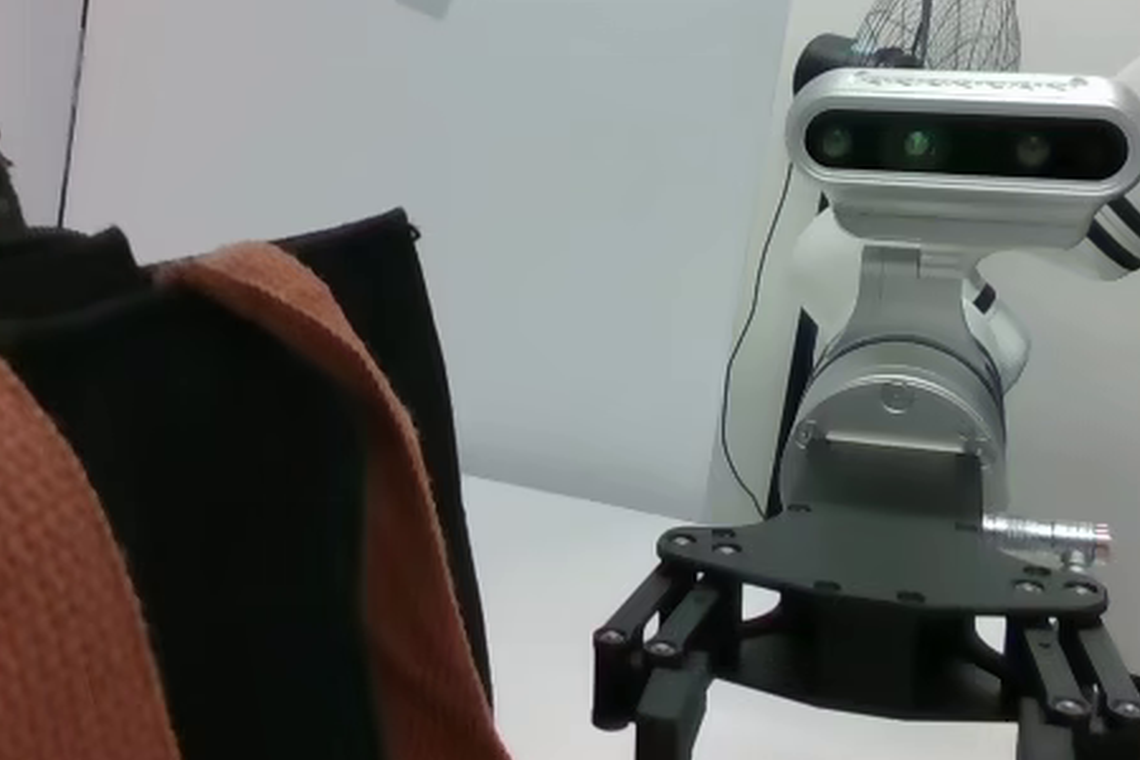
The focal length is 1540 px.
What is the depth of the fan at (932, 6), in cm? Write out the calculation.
Real span: about 19.0 cm
Opposite edges: (872, 6), (1014, 6)
Span in the image = 1014 - 872 = 142 px
Depth = focal length * real span / span in the image = 1540 * 19.0 / 142 = 206.1 cm
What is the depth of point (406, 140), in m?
0.87
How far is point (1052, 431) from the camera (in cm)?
188.0
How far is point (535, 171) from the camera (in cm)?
85.4
